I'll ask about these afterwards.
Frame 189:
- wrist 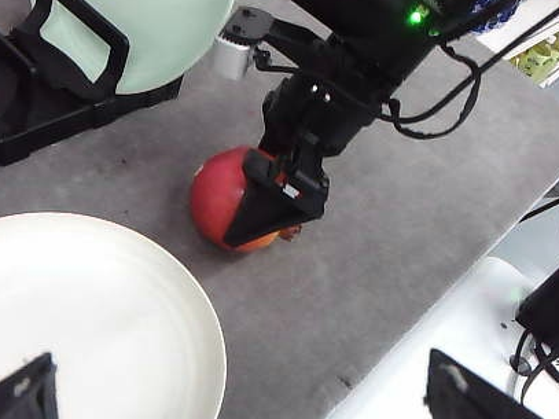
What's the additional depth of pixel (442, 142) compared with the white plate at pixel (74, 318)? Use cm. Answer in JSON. {"answer_cm": 31.9}
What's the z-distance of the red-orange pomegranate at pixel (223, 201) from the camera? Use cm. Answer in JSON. {"answer_cm": 45.4}
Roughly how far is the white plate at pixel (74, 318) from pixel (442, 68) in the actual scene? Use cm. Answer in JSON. {"answer_cm": 62.0}
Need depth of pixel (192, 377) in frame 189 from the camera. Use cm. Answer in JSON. {"answer_cm": 39.6}
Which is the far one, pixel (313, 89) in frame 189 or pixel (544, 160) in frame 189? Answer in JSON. {"answer": "pixel (544, 160) in frame 189"}
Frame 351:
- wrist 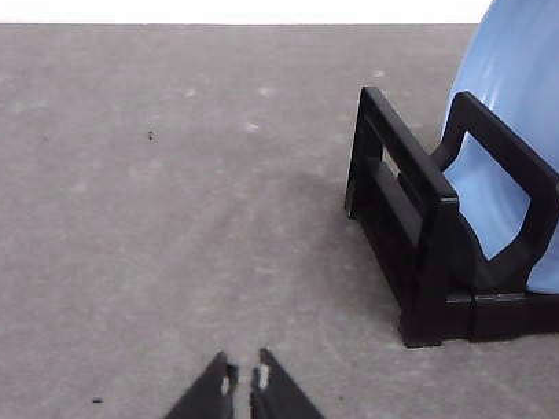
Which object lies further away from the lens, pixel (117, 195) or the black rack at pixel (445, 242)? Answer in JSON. {"answer": "pixel (117, 195)"}
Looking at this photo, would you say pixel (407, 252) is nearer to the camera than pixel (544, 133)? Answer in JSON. {"answer": true}
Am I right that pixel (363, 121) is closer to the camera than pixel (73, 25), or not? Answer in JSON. {"answer": true}
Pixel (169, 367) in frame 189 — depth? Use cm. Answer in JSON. {"answer_cm": 40.0}
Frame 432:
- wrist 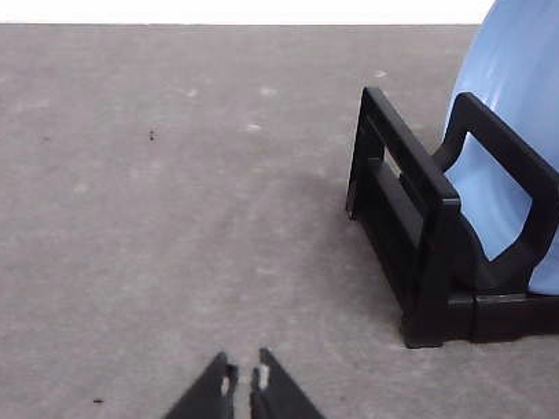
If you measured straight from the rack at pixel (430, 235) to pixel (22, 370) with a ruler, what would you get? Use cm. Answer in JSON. {"answer_cm": 18.3}
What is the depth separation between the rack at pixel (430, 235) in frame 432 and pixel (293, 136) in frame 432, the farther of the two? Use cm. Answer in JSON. {"answer_cm": 20.5}
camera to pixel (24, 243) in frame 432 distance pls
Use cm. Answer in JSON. {"answer_cm": 34.0}
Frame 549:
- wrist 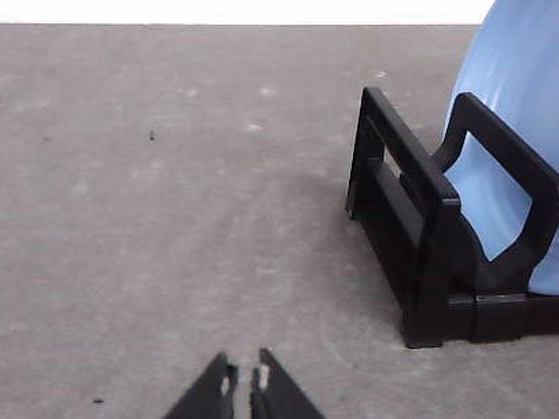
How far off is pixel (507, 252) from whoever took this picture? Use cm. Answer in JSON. {"answer_cm": 29.3}
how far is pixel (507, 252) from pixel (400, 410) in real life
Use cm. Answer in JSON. {"answer_cm": 9.0}
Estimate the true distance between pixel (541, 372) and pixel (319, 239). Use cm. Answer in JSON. {"answer_cm": 13.1}
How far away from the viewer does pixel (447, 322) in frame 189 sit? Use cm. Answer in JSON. {"answer_cm": 53.4}
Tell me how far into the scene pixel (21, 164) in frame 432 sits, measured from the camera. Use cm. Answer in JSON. {"answer_cm": 41.5}
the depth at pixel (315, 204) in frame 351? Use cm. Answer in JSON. {"answer_cm": 39.0}
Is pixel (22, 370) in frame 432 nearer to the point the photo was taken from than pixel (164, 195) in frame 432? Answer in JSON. {"answer": true}
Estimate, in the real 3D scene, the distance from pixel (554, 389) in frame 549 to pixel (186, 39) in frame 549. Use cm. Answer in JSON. {"answer_cm": 50.3}
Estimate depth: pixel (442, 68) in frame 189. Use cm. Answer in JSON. {"answer_cm": 84.4}
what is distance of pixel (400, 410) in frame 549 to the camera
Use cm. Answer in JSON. {"answer_cm": 25.9}
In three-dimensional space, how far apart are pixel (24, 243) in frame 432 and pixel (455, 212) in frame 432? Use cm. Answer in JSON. {"answer_cm": 23.0}
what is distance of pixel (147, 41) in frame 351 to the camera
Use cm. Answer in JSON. {"answer_cm": 63.8}
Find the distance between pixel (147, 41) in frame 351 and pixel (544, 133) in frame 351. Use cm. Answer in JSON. {"answer_cm": 42.4}
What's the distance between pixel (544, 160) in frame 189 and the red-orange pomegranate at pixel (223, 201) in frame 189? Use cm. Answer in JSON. {"answer_cm": 48.7}
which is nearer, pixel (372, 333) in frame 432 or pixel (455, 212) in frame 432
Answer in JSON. {"answer": "pixel (455, 212) in frame 432"}
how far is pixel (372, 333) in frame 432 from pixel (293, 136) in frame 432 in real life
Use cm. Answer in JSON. {"answer_cm": 20.9}
